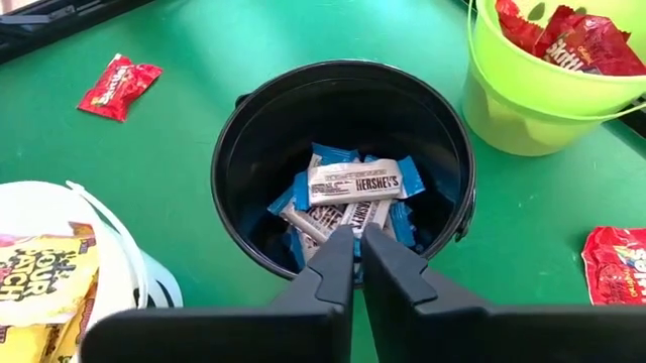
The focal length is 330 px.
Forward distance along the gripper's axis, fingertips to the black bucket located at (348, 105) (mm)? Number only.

152

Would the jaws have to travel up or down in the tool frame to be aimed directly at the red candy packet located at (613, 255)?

down

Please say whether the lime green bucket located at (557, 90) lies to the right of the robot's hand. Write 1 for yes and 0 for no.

1

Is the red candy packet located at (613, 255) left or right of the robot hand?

right

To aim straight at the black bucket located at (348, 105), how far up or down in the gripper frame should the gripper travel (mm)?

up 25

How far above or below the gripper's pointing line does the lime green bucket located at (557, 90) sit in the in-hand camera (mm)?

up 39

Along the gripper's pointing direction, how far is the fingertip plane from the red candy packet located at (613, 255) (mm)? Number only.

120

